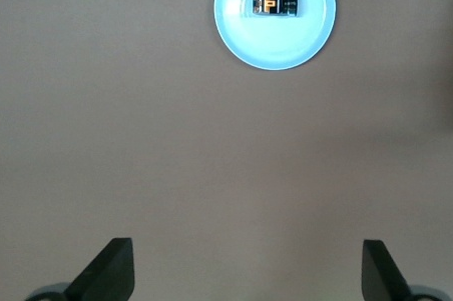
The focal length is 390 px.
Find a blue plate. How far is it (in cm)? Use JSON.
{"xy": [271, 42], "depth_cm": 61.3}
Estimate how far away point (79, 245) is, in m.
0.704
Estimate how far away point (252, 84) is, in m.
0.635
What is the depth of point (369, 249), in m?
0.137
